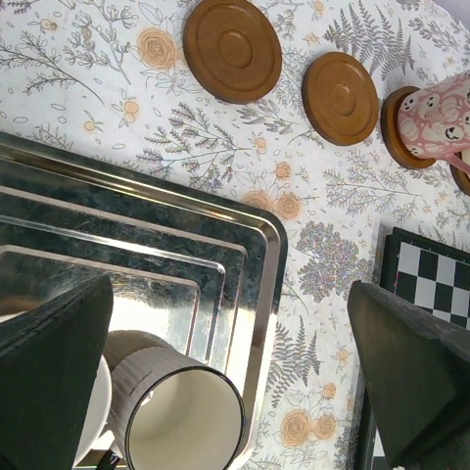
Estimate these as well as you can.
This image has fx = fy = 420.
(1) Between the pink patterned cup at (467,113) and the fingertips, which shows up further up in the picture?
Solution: the pink patterned cup at (467,113)
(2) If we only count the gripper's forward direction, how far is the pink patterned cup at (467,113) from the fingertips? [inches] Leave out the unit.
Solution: 12.2
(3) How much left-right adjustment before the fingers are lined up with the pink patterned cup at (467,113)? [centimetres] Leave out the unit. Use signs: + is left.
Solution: -24.9
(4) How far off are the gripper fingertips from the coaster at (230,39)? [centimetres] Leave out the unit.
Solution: 35.5
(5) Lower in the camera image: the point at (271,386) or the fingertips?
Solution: the point at (271,386)
